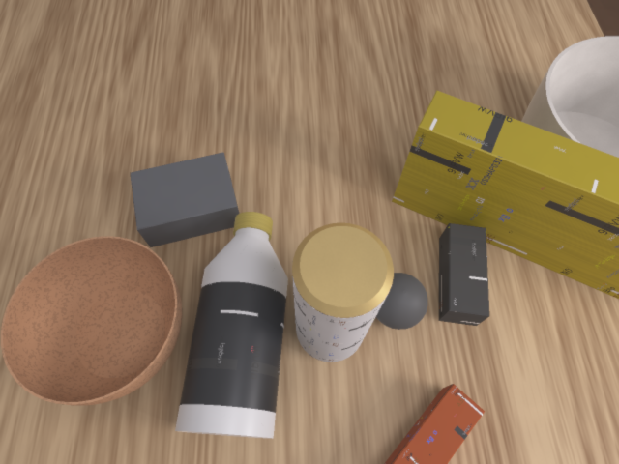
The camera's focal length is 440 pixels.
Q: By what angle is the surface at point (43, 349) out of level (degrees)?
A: 63
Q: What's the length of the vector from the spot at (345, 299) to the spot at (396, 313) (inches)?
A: 4.3
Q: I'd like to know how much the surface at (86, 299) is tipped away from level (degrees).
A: 46
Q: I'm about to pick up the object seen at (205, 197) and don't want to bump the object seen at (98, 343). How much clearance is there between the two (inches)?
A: 0.7
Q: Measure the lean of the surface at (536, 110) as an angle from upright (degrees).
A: 3
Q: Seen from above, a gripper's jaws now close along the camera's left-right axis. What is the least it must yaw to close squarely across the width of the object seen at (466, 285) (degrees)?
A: 7
